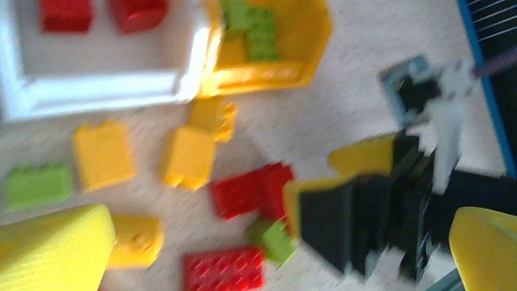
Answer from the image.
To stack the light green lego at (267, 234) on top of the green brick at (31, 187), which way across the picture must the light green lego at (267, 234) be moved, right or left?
left
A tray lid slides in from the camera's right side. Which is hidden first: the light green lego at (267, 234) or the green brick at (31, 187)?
the light green lego
